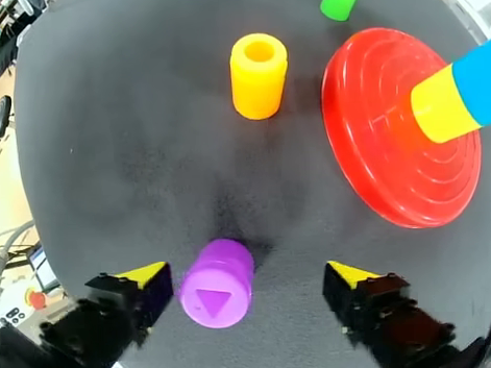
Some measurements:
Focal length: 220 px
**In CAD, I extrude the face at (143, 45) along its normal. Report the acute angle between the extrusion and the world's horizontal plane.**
About 90 deg.

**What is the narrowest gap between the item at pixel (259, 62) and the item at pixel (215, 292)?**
About 0.074 metres.

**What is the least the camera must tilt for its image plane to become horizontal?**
About 5 deg.

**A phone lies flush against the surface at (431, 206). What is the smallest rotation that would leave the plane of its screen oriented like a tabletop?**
About 1 deg.

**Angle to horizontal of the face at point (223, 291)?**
About 4 deg.

